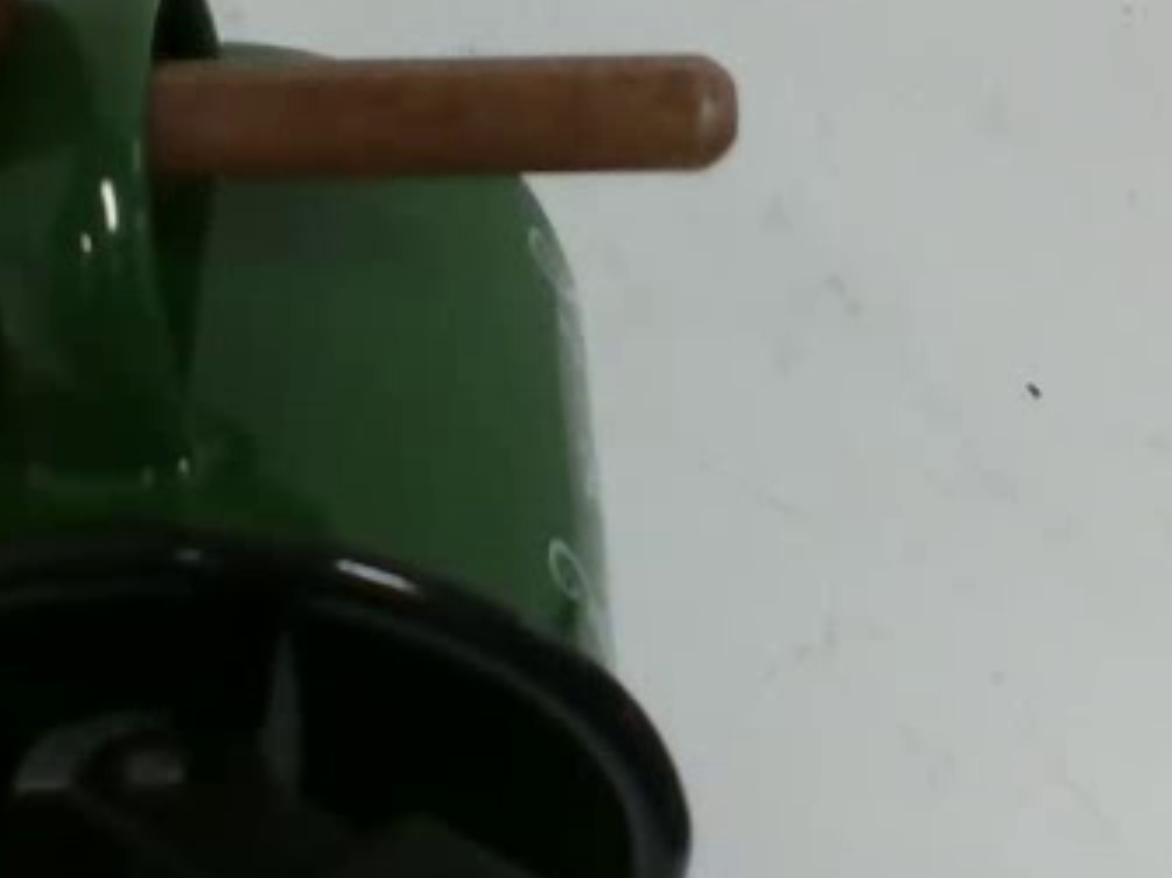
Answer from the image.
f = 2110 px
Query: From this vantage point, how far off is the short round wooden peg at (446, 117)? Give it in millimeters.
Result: 161 mm
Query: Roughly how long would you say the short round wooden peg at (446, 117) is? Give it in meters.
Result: 0.04 m
